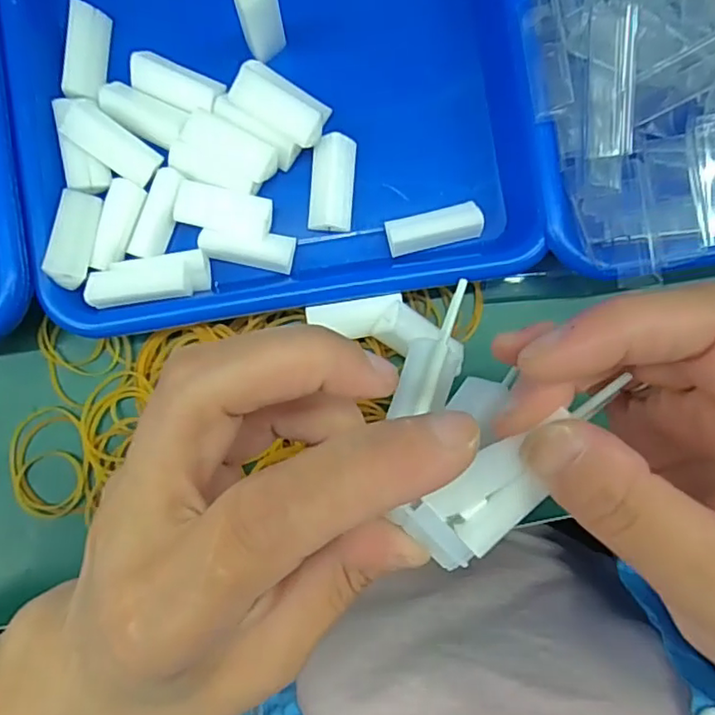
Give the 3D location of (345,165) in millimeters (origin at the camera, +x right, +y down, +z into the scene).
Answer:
(-6, -95, 282)

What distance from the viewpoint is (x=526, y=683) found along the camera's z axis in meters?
0.21

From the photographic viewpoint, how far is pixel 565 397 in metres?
0.15

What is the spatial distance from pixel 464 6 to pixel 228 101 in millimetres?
133

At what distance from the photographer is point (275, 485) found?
10.6 cm

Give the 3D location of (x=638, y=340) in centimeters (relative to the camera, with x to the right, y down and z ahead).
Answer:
(6.0, -0.4, 12.4)

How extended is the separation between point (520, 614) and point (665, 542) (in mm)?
140

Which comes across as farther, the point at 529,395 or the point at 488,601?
the point at 488,601

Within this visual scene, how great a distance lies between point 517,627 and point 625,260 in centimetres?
16.3

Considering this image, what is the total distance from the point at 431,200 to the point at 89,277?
0.17 metres

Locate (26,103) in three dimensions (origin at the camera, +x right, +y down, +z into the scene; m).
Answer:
(-0.158, -0.122, 0.270)

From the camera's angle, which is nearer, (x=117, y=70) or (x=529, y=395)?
(x=529, y=395)

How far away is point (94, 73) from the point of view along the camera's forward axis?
0.29m

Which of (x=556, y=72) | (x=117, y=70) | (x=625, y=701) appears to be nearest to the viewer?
(x=625, y=701)

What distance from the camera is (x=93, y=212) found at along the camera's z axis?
27.5cm

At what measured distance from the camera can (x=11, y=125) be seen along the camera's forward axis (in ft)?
0.87

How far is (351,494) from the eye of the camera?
105mm

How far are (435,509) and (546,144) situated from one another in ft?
0.62

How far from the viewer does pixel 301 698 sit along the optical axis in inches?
7.92

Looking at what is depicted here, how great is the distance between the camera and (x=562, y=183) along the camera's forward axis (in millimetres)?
269

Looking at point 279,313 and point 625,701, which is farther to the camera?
point 279,313

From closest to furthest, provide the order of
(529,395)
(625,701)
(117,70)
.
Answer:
(529,395)
(625,701)
(117,70)

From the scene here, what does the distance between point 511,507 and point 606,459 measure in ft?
0.10
